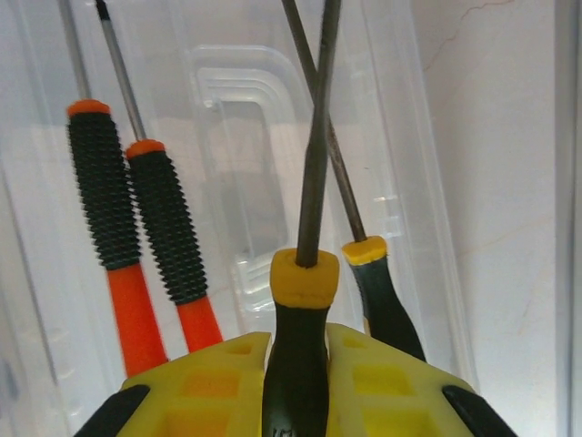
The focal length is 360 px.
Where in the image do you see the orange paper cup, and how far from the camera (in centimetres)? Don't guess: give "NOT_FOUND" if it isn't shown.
NOT_FOUND
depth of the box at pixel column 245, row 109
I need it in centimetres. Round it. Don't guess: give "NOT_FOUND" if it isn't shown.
Close to 21 cm.
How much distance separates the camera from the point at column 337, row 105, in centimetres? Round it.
22 cm from the camera.
